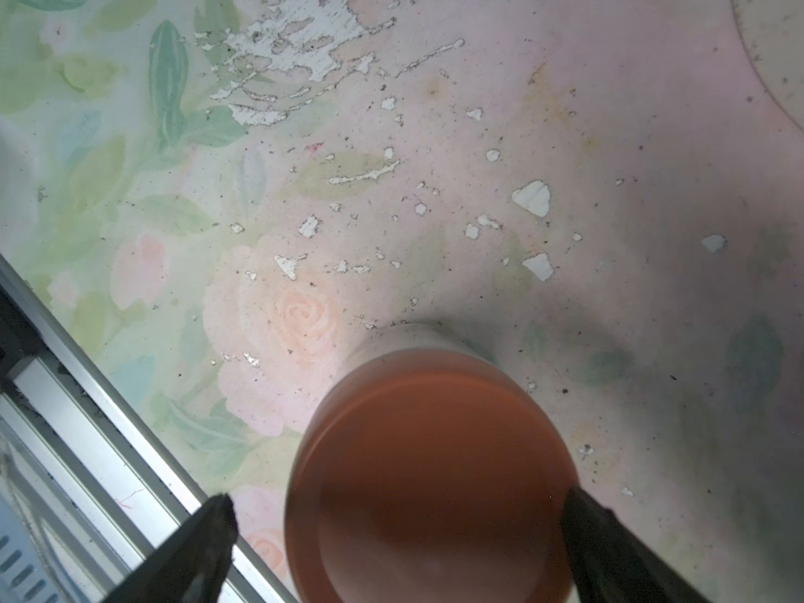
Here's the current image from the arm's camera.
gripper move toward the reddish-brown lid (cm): right: 1.1, up: 0.9, forward: 0.2
